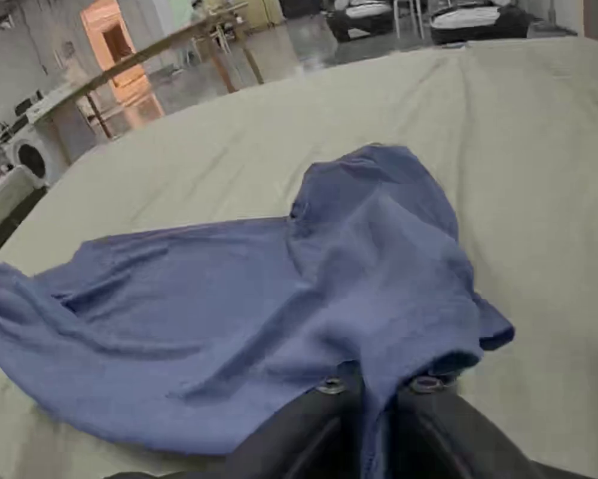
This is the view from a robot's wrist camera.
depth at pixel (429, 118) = 0.501 m.
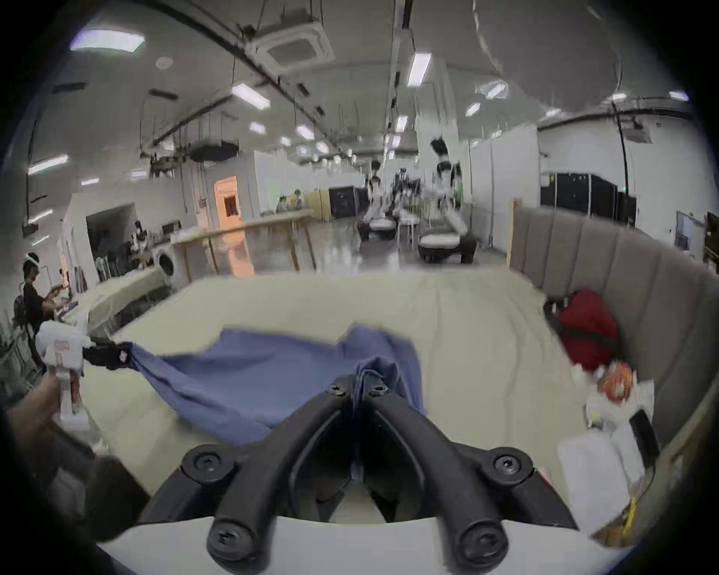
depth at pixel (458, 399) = 0.345 m.
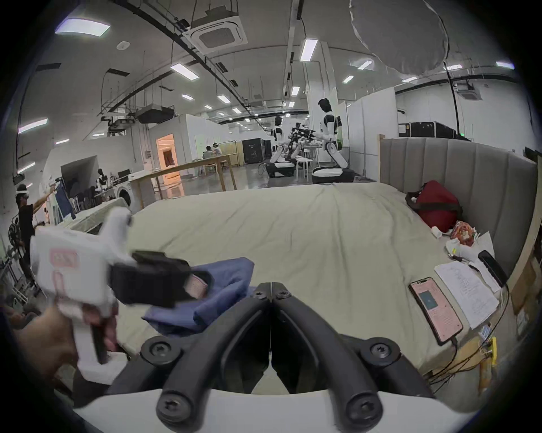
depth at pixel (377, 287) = 0.266 m.
